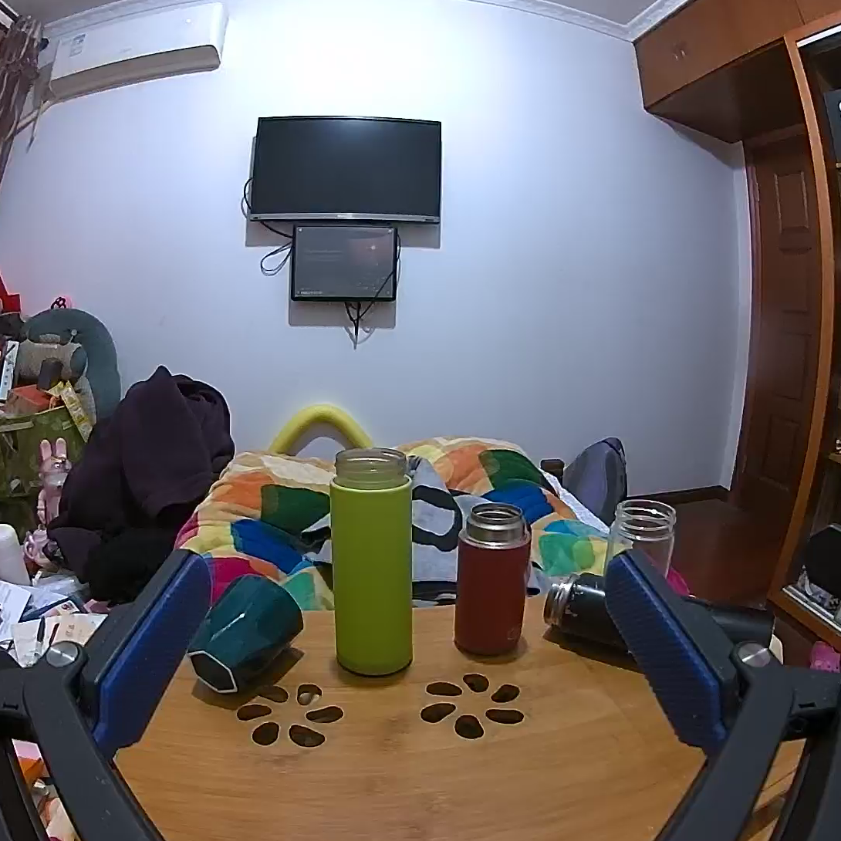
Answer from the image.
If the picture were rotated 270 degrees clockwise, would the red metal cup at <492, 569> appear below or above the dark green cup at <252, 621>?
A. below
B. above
B
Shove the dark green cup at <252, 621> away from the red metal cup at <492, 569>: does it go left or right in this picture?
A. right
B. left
B
